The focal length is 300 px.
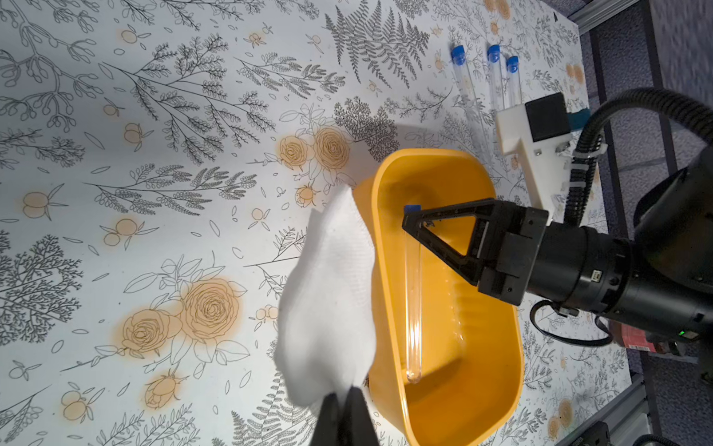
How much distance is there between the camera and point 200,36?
0.784 ft

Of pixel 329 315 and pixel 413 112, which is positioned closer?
pixel 329 315

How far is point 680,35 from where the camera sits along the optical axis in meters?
0.612

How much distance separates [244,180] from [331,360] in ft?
0.624

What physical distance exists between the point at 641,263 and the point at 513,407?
168 millimetres

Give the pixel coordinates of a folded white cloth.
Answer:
[328,298]

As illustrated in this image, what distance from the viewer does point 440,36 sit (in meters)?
0.415

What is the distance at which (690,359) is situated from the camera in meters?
0.596

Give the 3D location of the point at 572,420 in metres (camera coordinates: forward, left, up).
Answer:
(0.475, -0.332, -0.285)

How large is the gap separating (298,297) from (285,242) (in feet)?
0.544

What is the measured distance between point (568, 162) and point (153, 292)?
1.023 ft

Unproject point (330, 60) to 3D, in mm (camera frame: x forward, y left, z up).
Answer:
(309, 28, 155)

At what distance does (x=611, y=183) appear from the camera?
687mm

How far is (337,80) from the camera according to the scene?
31.0 centimetres

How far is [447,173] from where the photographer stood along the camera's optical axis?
0.321 m

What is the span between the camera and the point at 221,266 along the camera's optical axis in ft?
0.737

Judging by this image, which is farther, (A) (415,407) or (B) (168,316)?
(A) (415,407)
